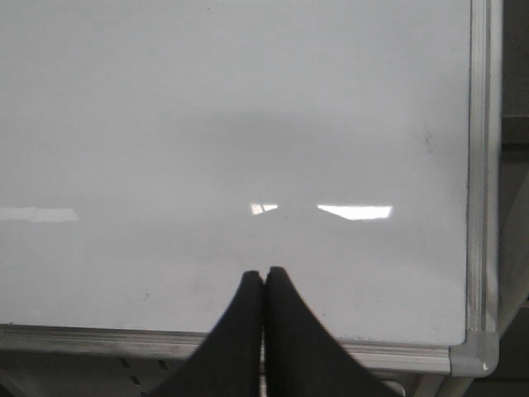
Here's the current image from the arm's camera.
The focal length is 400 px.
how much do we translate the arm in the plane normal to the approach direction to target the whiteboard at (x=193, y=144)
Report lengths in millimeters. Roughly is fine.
Move 51 mm to the left and 0 mm up.

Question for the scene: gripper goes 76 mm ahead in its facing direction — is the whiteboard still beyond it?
yes

